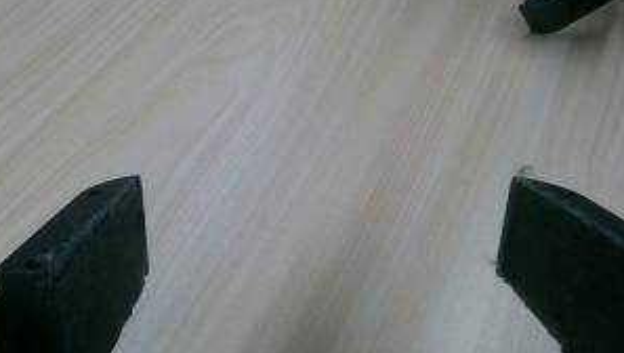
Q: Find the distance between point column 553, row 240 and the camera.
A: 8.4 cm
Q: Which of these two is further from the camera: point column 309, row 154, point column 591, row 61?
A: point column 591, row 61
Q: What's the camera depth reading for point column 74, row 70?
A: 19.6 cm
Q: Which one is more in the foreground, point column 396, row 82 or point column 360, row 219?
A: point column 360, row 219
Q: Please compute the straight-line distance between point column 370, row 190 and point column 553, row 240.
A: 9.7 cm
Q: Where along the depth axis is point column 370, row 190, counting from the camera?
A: 17.9 cm
